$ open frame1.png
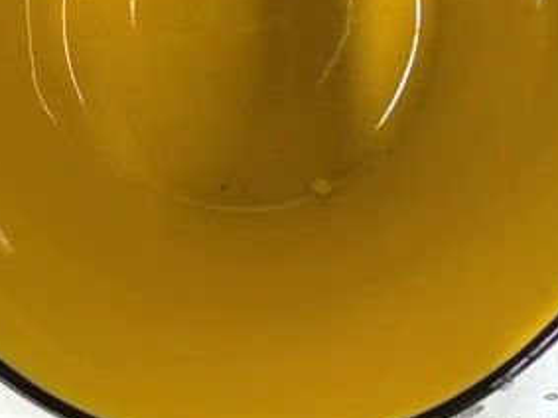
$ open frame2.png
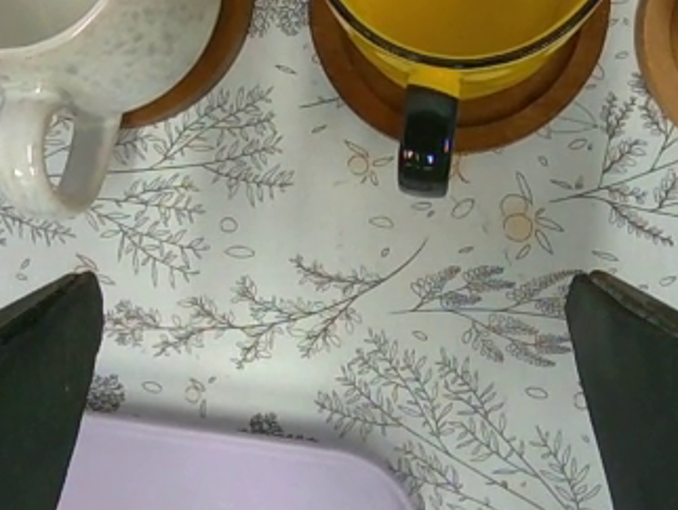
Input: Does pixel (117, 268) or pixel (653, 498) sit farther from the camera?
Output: Between pixel (117, 268) and pixel (653, 498), the more distant from the lens is pixel (117, 268).
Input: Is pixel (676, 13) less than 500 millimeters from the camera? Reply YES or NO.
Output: YES.
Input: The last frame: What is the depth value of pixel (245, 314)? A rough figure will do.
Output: Measured from the camera, pixel (245, 314) is 320 millimeters away.
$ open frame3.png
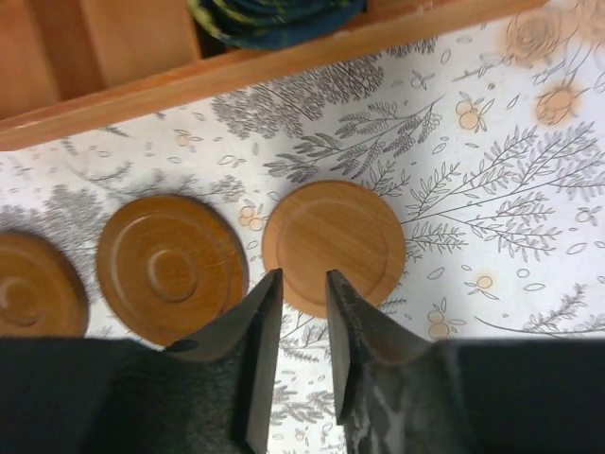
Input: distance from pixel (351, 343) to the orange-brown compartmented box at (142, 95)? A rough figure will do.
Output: A straight line from pixel (351, 343) to the orange-brown compartmented box at (142, 95) would be 174 millimeters long.
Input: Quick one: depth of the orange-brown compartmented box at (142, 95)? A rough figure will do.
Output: From the lens, the orange-brown compartmented box at (142, 95) is about 191 millimeters away.
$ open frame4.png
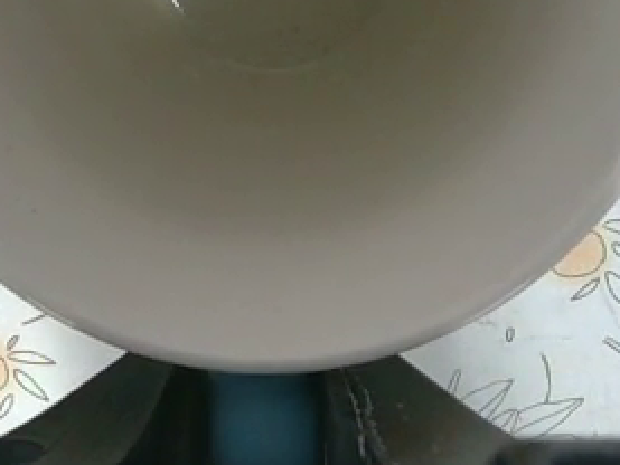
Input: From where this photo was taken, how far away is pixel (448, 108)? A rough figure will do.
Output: Pixel (448, 108) appears at a camera distance of 111 millimeters.
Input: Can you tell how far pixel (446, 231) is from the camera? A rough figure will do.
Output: Pixel (446, 231) is at a depth of 96 millimeters.
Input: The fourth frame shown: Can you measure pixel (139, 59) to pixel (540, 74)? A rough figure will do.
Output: Measured in 3D, the distance from pixel (139, 59) to pixel (540, 74) is 60 millimeters.
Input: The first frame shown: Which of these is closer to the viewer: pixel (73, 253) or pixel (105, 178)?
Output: Looking at pixel (73, 253) and pixel (105, 178), what sits nearer the lens is pixel (73, 253).
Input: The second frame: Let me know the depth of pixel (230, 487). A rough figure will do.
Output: Relative to the camera, pixel (230, 487) sits at a depth of 320 millimeters.
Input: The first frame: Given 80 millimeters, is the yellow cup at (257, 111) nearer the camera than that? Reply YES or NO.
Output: NO.
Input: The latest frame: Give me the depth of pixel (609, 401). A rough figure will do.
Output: Looking through the camera, pixel (609, 401) is about 209 millimeters away.
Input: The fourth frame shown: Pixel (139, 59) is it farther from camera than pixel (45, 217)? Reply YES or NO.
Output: YES.
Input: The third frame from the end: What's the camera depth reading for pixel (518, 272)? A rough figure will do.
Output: The camera depth at pixel (518, 272) is 307 millimeters.
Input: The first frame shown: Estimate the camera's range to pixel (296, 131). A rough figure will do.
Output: The distance between the lens and pixel (296, 131) is 149 millimeters.
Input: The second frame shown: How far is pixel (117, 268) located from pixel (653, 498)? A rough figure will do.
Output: Pixel (653, 498) lies at a distance from pixel (117, 268) of about 249 millimeters.
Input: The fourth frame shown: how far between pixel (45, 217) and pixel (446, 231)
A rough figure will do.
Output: Straight-line distance, pixel (45, 217) to pixel (446, 231): 43 millimeters.
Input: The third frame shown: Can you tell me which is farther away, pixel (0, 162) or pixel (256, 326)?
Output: Comparing pixel (0, 162) with pixel (256, 326), the object at greater depth is pixel (0, 162).
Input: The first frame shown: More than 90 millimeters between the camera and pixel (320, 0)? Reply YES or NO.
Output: YES.
